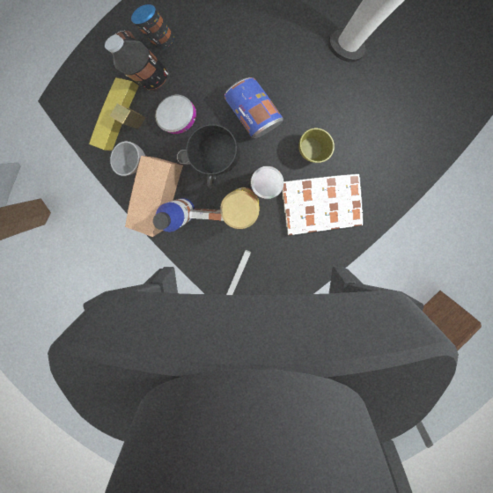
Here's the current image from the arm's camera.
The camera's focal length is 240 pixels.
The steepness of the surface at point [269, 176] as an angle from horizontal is 0 deg.
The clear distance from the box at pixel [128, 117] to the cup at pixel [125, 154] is 4 centimetres.
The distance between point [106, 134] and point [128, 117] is 9 centimetres.
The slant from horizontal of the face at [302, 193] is 0 deg.
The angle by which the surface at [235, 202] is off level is 0 deg.
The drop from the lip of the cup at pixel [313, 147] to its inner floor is 6 centimetres.
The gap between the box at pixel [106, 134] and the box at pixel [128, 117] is 1 centimetre.
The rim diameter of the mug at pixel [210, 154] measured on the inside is 9 centimetres.
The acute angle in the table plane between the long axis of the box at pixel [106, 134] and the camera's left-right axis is 65 deg.
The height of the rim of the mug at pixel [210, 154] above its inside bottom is 9 centimetres.
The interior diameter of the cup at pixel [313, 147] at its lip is 6 centimetres.
